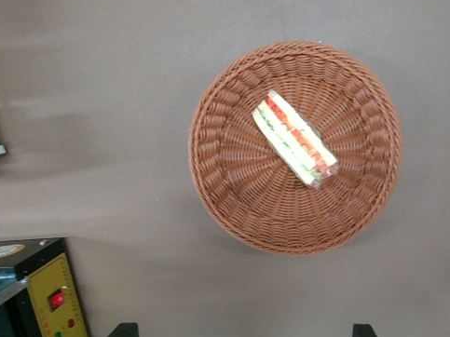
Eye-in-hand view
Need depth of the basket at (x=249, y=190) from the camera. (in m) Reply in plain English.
I'd estimate 0.559 metres.
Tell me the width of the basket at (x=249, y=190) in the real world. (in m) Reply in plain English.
0.289 metres or so.
